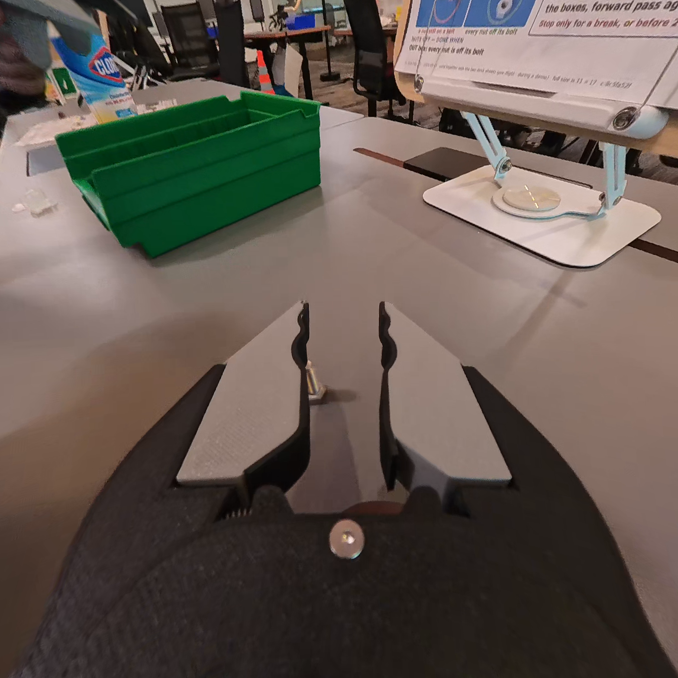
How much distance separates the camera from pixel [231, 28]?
1.731 m

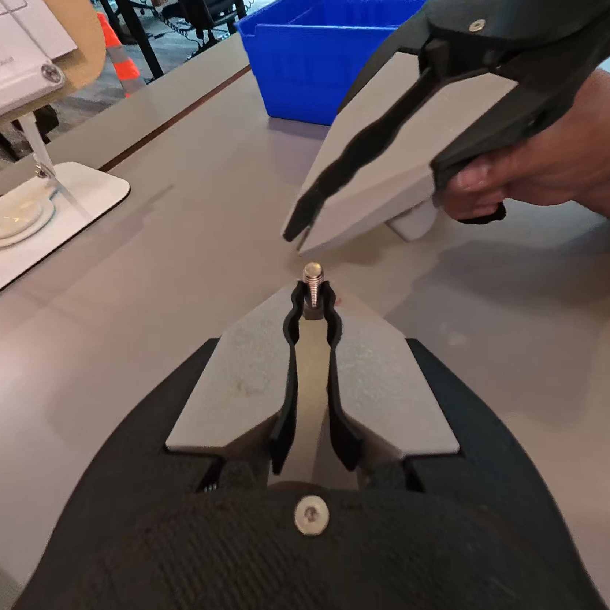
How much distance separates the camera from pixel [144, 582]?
0.043 m

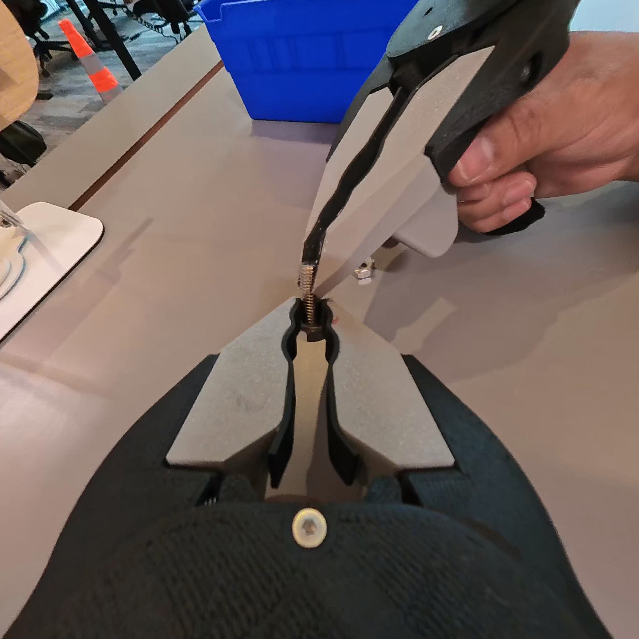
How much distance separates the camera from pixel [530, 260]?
0.198 m

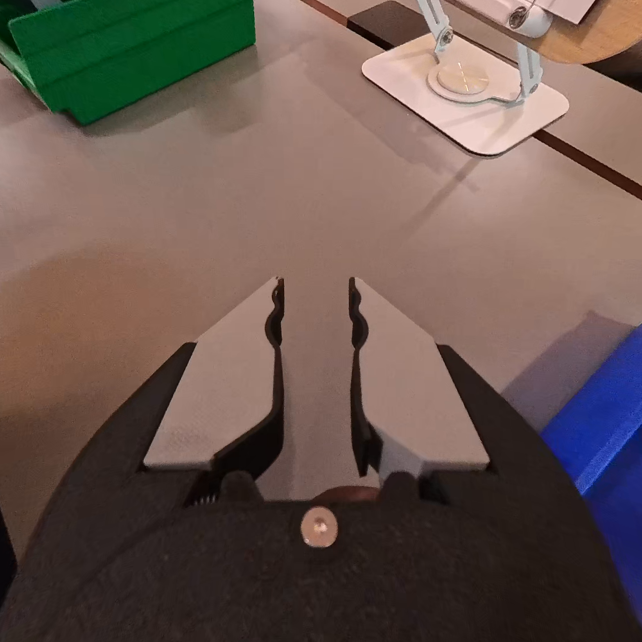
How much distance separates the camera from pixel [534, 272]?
0.282 m

